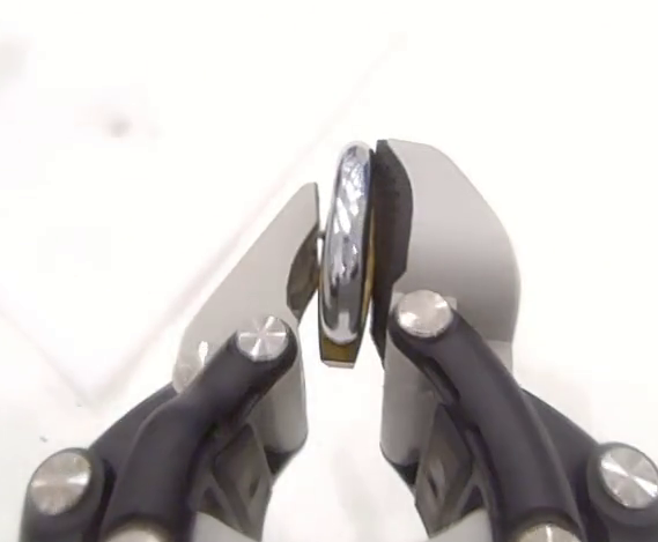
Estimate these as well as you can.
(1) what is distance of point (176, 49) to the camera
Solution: 340 millimeters
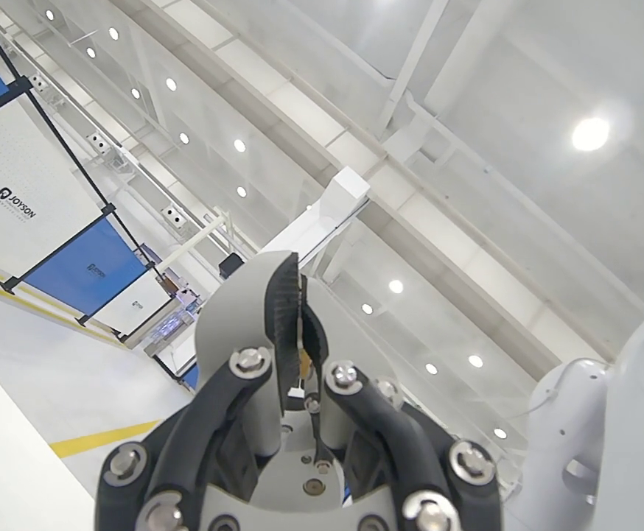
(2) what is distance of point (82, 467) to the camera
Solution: 1748 millimeters
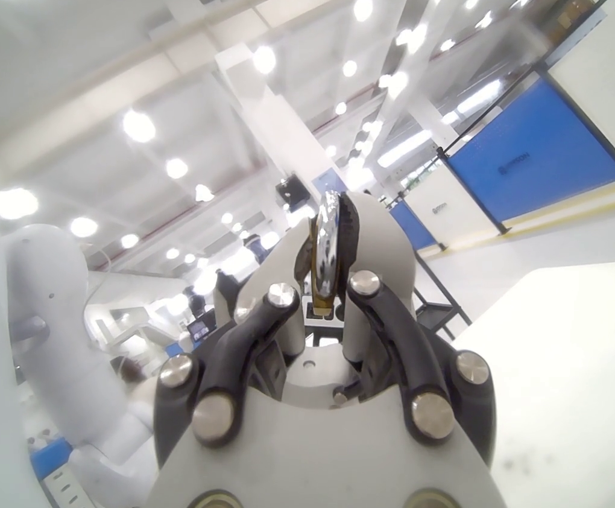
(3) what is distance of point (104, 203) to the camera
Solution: 5067 millimeters
